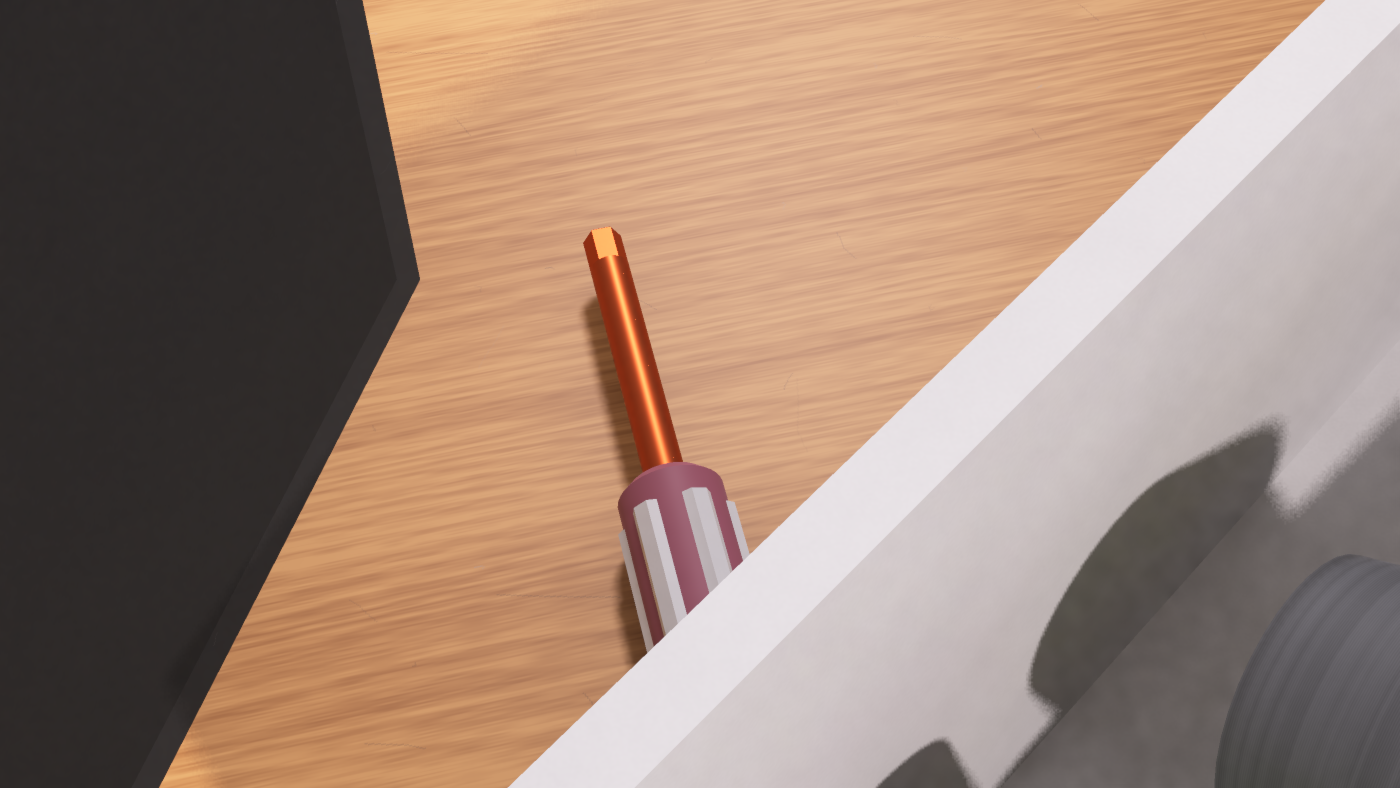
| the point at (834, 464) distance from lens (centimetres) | 48 |
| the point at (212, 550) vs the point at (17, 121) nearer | point at (17, 121) |
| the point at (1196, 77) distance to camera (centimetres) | 55 |
